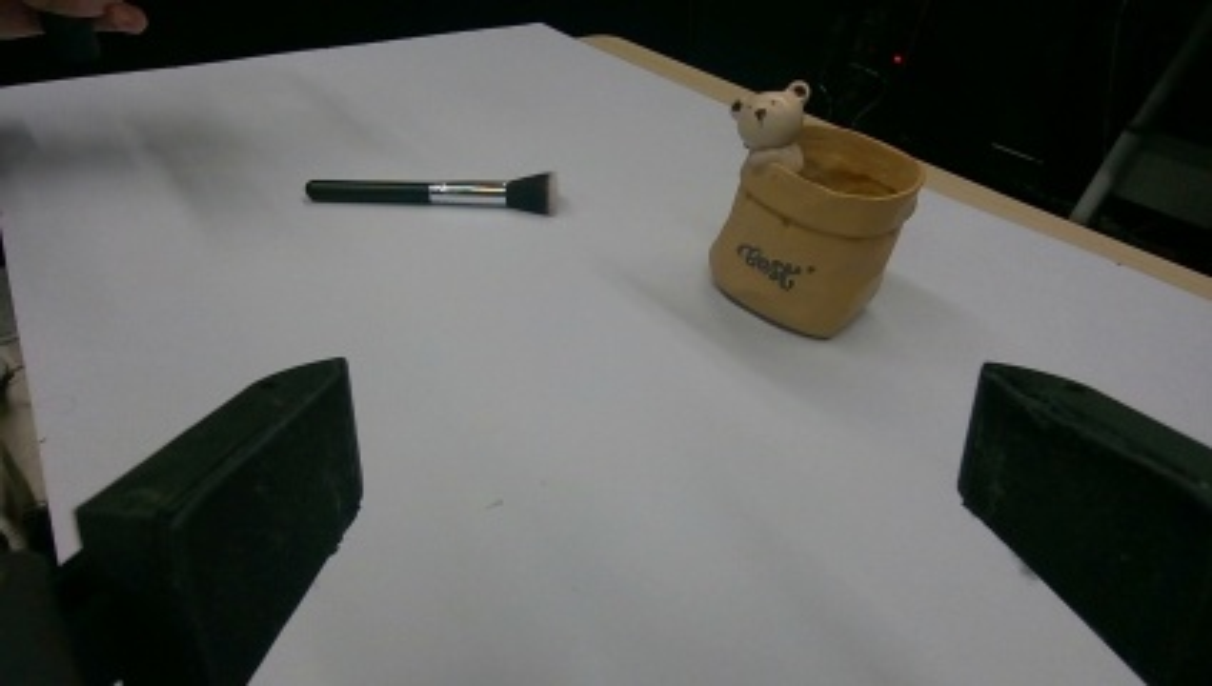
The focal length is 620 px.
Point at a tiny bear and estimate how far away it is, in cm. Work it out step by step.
Location: (767, 112)
Endpoints: (766, 162), (770, 91)
Apparent span = √((770 - 766)² + (162 - 91)²) = 71 px
Actual span ≈ 2.9 cm
Depth = focal length × actual span / apparent span = 620 × 2.9 / 71 = 25.3 cm
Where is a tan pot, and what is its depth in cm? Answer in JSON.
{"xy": [801, 250], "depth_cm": 27.3}
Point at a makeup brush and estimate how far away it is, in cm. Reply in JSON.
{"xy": [524, 192], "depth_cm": 37.0}
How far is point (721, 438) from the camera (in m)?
0.249
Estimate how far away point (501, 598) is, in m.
0.193
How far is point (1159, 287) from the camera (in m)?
0.356
